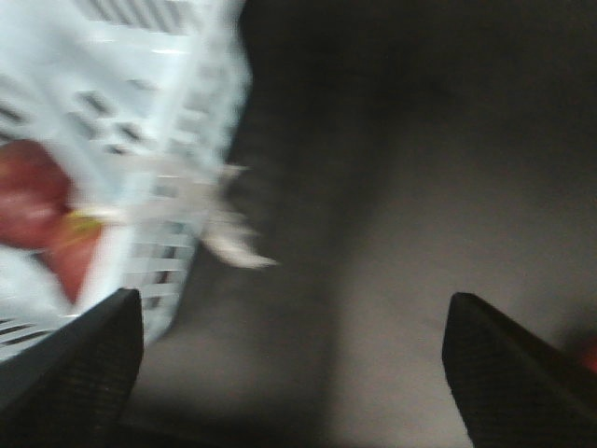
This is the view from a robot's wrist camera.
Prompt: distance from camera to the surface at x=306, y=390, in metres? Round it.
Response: It's about 0.33 metres away.

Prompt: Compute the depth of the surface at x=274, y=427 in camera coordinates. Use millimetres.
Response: Close to 331 millimetres.

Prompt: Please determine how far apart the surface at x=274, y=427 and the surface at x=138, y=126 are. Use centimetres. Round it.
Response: Around 25 centimetres, point to point.

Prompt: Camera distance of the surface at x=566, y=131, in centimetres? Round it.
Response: It's 33 centimetres away.

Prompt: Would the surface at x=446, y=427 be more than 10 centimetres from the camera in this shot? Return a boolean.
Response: true

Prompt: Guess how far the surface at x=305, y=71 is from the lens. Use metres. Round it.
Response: It's about 0.37 metres away.

